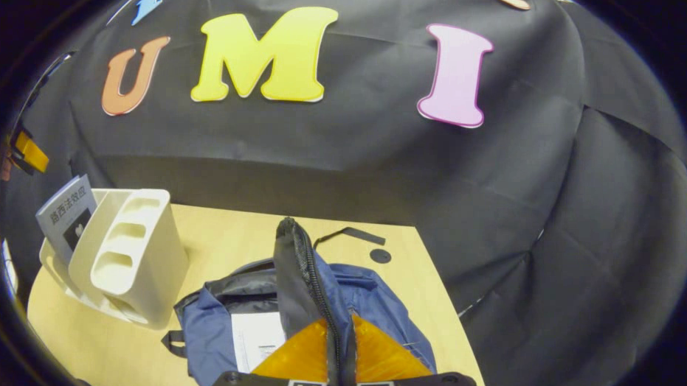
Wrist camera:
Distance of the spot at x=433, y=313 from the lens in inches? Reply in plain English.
The camera sees the spot at x=433, y=313 at a depth of 16.6in.
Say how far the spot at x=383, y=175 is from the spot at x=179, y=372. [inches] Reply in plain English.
The distance of the spot at x=383, y=175 from the spot at x=179, y=372 is about 26.1in.
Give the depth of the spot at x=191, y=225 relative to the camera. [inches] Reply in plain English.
Seen from the camera, the spot at x=191, y=225 lies at a depth of 23.8in.
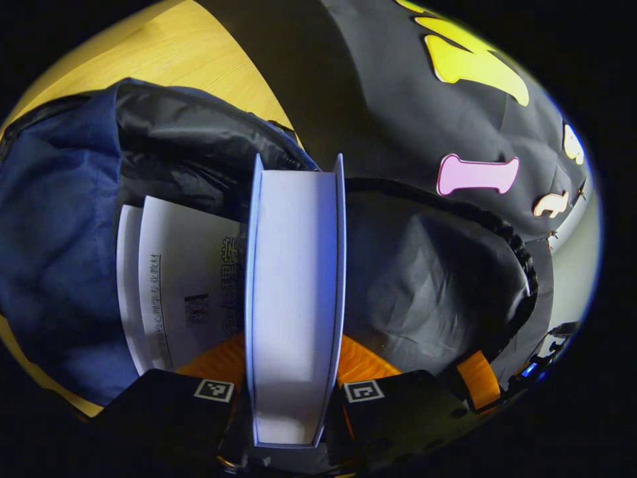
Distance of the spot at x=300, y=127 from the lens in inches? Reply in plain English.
The camera sees the spot at x=300, y=127 at a depth of 16.8in.
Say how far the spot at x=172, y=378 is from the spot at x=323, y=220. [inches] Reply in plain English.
The distance of the spot at x=172, y=378 from the spot at x=323, y=220 is about 4.2in.
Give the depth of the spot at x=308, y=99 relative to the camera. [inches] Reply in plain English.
Seen from the camera, the spot at x=308, y=99 lies at a depth of 13.3in.
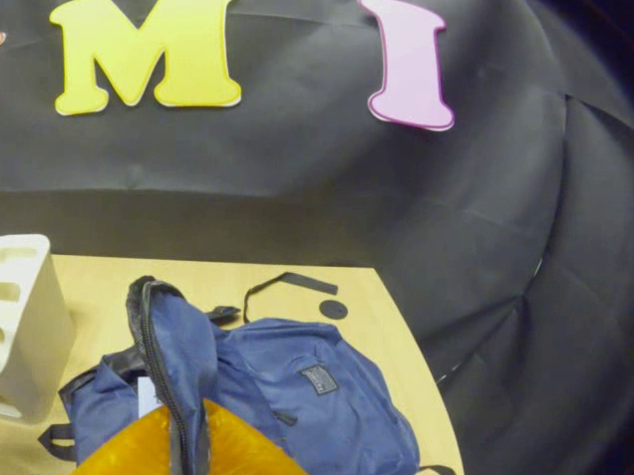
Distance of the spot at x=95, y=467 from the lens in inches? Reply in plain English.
The camera sees the spot at x=95, y=467 at a depth of 2.2in.
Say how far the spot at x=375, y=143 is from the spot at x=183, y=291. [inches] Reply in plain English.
The distance of the spot at x=375, y=143 from the spot at x=183, y=291 is about 18.9in.
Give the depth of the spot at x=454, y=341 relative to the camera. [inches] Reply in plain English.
Seen from the camera, the spot at x=454, y=341 lies at a depth of 32.4in.
